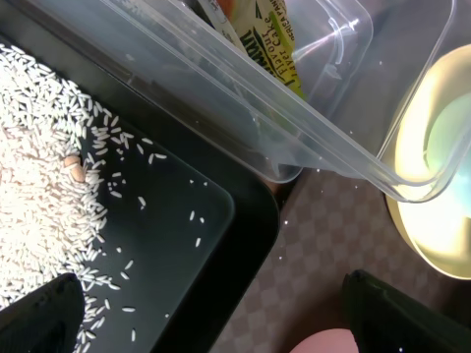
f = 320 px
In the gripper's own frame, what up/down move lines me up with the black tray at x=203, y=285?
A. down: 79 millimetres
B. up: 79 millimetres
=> A. down: 79 millimetres
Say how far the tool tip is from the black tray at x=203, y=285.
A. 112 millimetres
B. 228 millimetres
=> A. 112 millimetres
